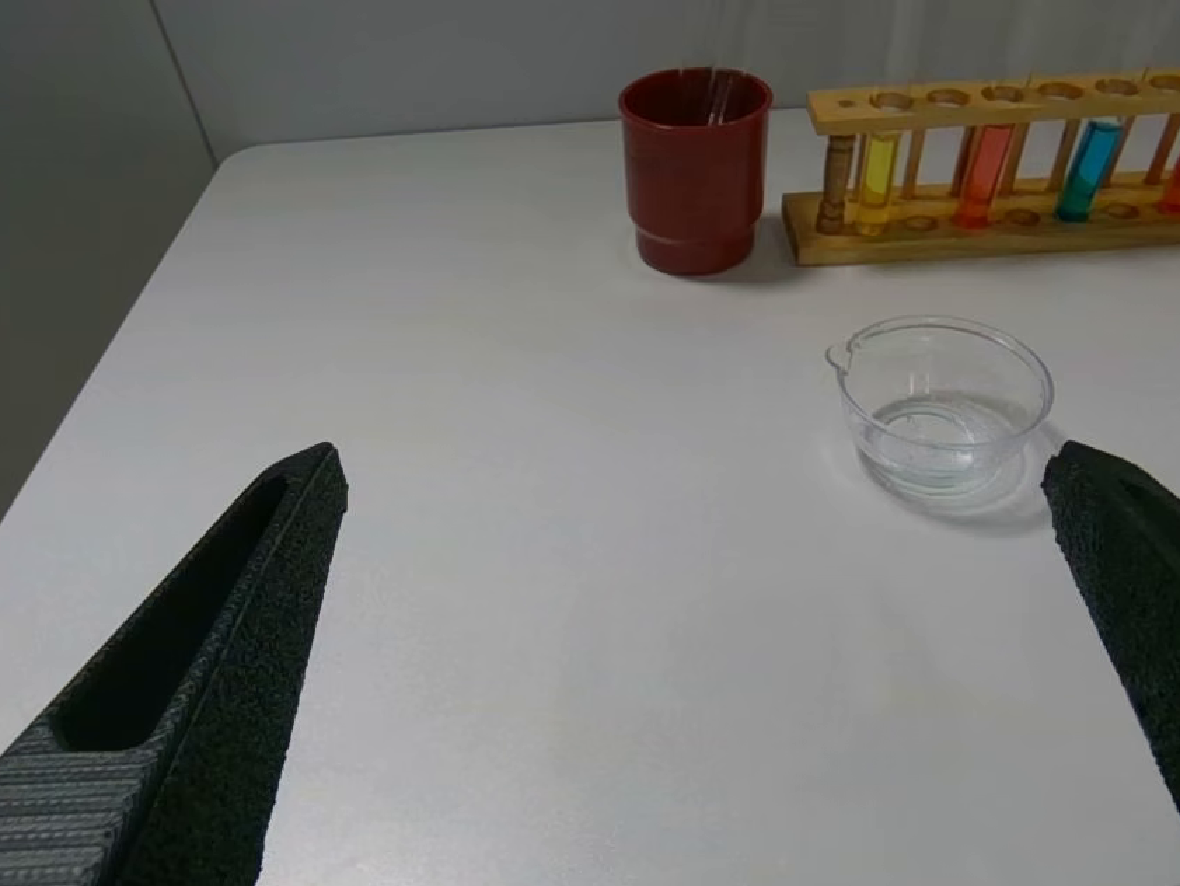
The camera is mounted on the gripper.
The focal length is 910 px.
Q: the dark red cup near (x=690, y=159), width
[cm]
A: 7.4 cm.
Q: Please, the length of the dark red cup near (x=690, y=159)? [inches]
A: 4.6 in.
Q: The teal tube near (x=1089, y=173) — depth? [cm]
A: 49.2 cm.
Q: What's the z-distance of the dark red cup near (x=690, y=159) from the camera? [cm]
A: 46.2 cm.
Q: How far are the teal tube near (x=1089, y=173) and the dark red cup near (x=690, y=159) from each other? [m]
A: 0.223 m.
